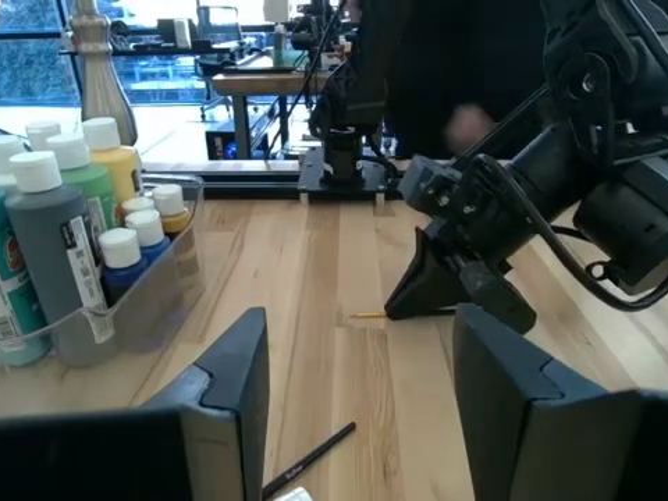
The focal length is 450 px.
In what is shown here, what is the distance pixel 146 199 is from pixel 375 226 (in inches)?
11.22

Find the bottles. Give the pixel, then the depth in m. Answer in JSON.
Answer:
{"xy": [10, 242], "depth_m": 0.308}

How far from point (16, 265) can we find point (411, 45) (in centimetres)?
69.9

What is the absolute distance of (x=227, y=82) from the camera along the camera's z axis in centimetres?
176.8

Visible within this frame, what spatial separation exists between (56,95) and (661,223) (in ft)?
15.565

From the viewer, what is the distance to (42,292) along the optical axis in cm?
31.7

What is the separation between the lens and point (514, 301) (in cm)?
32.7

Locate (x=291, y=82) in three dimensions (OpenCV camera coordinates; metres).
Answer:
(-0.165, -0.644, 1.730)

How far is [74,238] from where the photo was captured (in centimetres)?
30.4

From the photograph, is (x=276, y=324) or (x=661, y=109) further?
(x=276, y=324)

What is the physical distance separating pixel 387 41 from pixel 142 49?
11.396 feet

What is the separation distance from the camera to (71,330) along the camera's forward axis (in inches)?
12.77

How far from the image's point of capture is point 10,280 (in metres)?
0.313

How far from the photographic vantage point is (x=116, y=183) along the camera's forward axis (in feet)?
1.226

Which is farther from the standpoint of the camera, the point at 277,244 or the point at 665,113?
the point at 277,244

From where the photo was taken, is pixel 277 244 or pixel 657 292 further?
pixel 277 244

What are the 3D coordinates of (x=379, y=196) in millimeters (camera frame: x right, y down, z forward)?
(62, -74, 632)

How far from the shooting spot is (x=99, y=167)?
350 millimetres
